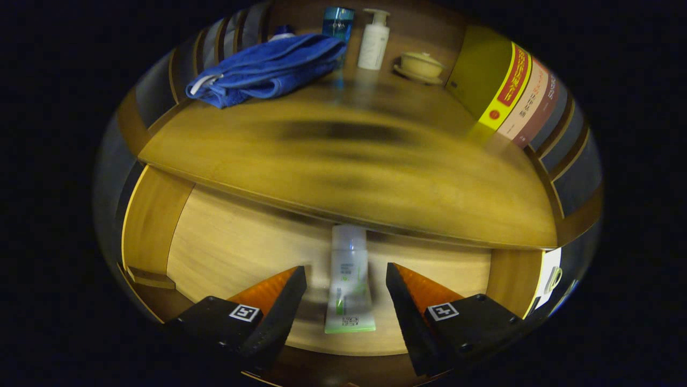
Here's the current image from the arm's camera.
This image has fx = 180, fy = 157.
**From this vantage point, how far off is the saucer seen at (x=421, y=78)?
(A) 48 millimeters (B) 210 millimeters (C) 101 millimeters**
B

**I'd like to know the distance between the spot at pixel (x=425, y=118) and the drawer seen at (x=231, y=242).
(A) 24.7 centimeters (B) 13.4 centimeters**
A

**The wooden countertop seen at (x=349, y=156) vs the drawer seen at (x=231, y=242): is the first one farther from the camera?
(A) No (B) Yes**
A

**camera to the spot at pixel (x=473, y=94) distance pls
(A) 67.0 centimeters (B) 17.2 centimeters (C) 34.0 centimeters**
B

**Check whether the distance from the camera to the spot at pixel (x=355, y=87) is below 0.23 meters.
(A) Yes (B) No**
A

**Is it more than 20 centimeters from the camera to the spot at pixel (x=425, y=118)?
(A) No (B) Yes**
A

